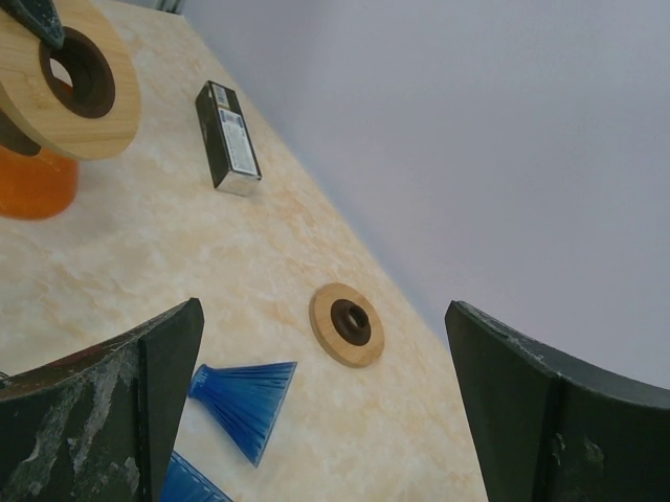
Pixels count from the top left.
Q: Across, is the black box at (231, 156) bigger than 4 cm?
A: Yes
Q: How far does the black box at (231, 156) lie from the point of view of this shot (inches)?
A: 21.3
